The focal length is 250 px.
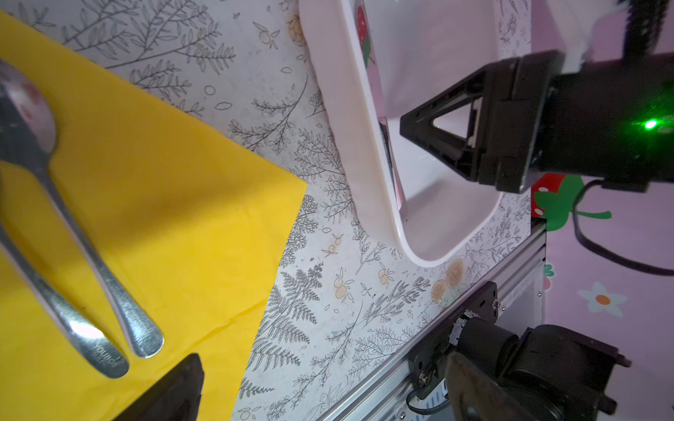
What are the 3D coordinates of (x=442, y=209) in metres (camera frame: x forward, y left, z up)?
(0.278, -0.114, 0.000)

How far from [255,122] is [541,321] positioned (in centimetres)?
68.6

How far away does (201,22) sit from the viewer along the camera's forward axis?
159mm

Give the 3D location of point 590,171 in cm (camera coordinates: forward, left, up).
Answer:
(14.4, -13.9, 1.9)

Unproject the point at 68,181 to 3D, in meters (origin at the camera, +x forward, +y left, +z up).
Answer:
(0.127, 0.144, 0.015)

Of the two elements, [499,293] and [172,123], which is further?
[499,293]

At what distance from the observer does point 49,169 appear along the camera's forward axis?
0.402ft

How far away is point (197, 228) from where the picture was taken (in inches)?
6.41

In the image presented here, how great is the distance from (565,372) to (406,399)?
161 mm

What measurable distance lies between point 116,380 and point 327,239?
6.66 inches

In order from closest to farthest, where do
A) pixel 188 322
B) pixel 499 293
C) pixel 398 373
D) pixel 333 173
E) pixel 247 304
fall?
pixel 188 322 < pixel 247 304 < pixel 333 173 < pixel 398 373 < pixel 499 293

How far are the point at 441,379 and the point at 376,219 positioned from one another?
10.40 inches

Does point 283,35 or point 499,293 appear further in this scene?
point 499,293

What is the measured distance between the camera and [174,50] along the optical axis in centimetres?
15.2

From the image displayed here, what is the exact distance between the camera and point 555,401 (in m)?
0.239

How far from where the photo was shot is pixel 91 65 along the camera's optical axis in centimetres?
13.1

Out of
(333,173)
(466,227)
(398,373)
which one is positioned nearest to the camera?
(333,173)

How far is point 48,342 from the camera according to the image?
125 mm

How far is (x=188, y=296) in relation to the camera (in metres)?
0.162

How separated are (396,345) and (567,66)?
0.900 ft

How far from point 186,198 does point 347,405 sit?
252 mm

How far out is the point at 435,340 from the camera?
317 millimetres

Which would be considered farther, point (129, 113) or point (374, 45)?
point (374, 45)
